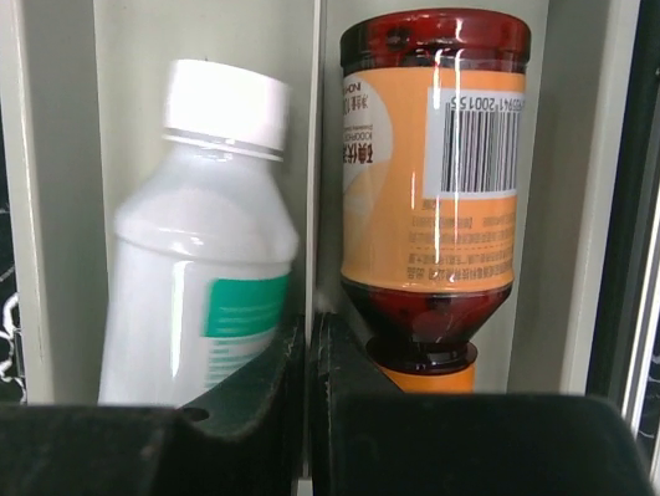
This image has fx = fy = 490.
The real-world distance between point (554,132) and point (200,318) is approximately 10.7 centimetres.
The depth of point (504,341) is 16.5 centimetres.
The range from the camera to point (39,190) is 12.0 centimetres.
